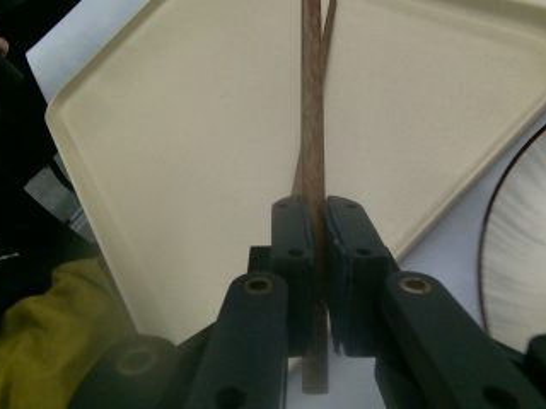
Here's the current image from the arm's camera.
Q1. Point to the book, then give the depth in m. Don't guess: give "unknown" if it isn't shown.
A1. unknown

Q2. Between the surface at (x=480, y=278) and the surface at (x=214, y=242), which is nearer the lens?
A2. the surface at (x=480, y=278)

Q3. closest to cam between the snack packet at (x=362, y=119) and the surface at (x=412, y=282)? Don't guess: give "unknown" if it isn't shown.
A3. unknown

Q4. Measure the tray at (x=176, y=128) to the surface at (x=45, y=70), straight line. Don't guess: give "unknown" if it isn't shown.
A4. 0.316 meters

